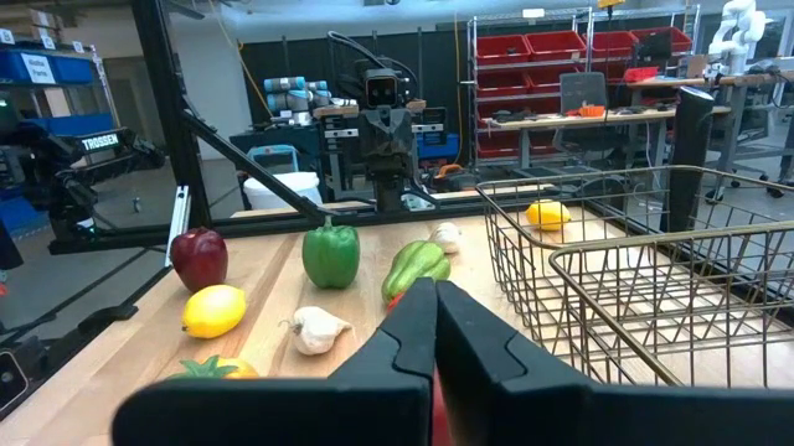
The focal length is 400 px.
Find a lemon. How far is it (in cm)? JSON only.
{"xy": [214, 314], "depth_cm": 42.3}
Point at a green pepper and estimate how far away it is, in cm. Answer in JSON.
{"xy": [331, 249], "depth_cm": 49.4}
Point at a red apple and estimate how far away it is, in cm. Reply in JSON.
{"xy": [200, 255], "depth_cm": 52.1}
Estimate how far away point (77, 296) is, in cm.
247.5
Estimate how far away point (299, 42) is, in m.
4.64
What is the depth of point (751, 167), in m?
3.62
